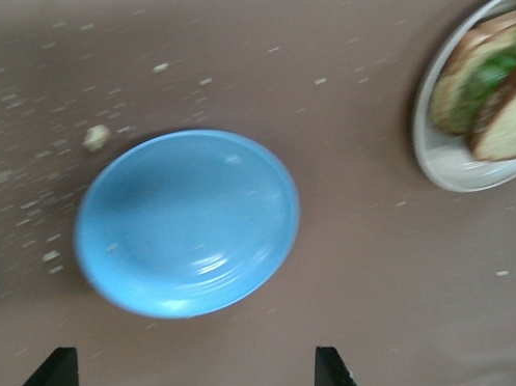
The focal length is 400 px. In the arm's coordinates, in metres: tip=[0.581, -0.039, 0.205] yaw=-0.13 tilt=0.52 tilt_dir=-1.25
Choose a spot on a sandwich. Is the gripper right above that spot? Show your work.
Sandwich: at (503, 95)
Going straight down, the gripper lands at: (150, 157)
Offset right in the image ≈ 0.282 m
Offset up in the image ≈ 0.039 m
Image right, in the arm's axes = (cos(yaw), sin(yaw)) = (cos(-0.13), sin(-0.13)) = (0.992, -0.130)
Image up, in the arm's axes = (-sin(yaw), cos(yaw)) = (0.130, 0.992)
Move = offset right * image right + offset up * image up = 0.282 * (0.992, -0.130) + 0.039 * (0.130, 0.992) = (0.285, 0.002) m
Goal = tip + move = (0.581, -0.039) + (0.285, 0.002) = (0.866, -0.037) m
Length of the move = sqrt(0.285^2 + 0.002^2) = 0.285 m
Lined up (within 0.02 m)? 0.285 >= 0.02, so no
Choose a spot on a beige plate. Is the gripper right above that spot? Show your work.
Beige plate: at (450, 167)
Going straight down, the gripper lands at: (150, 157)
Offset right in the image ≈ 0.301 m
Offset up in the image ≈ -0.051 m
Image right, in the arm's axes = (cos(yaw), sin(yaw)) = (cos(-0.13), sin(-0.13)) = (0.992, -0.130)
Image up, in the arm's axes = (-sin(yaw), cos(yaw)) = (0.130, 0.992)
Move = offset right * image right + offset up * image up = 0.301 * (0.992, -0.130) + (-0.051) * (0.130, 0.992) = (0.292, -0.090) m
Goal = tip + move = (0.581, -0.039) + (0.292, -0.090) = (0.873, -0.129) m
Length of the move = sqrt(0.292^2 + (-0.090)^2) = 0.306 m
Lined up (within 0.02 m)? 0.306 >= 0.02, so no
